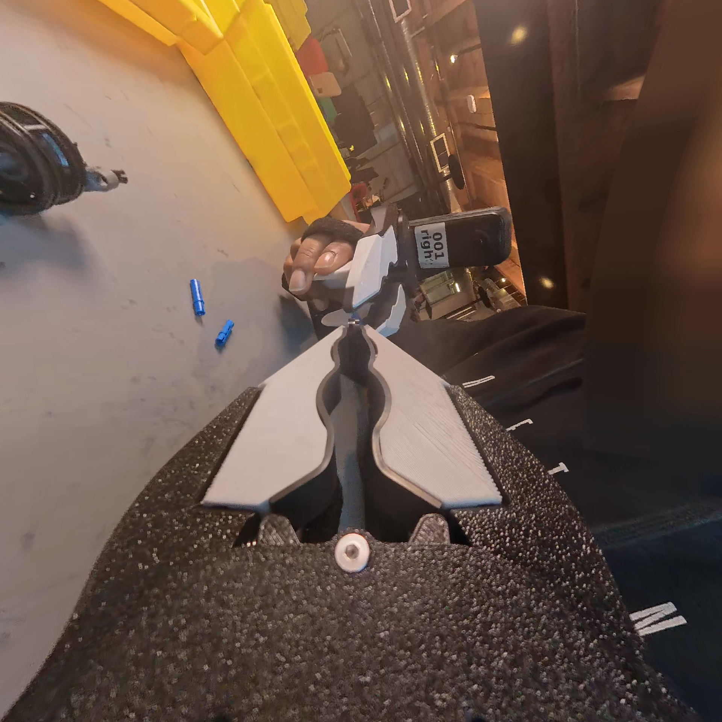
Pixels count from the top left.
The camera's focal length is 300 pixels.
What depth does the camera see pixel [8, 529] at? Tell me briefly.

Roughly 7.8 cm from the viewpoint.

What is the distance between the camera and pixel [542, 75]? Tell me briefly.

Roughly 289.7 cm from the viewpoint.

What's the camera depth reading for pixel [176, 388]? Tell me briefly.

Around 14.3 cm.

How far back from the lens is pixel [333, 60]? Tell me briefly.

Looks like 372.3 cm.

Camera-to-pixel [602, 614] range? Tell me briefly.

Its depth is about 4.8 cm.

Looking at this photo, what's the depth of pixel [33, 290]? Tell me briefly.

I'd say 10.6 cm.

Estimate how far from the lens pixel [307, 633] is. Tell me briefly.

About 4.3 cm from the camera.

